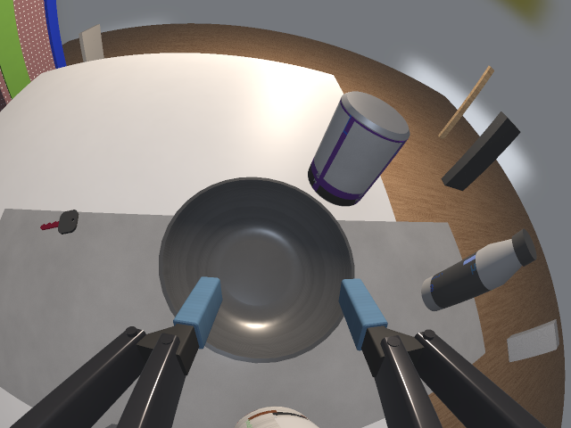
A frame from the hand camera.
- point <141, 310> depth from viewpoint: 14.5 centimetres.
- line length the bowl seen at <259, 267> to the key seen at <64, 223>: 21.1 centimetres.
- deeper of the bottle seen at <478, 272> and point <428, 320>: Point <428, 320>.
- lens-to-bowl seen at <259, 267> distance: 18.8 centimetres.
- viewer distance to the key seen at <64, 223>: 15.3 centimetres.
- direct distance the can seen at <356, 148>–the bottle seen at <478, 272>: 16.1 centimetres.
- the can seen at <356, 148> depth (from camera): 18.4 centimetres.
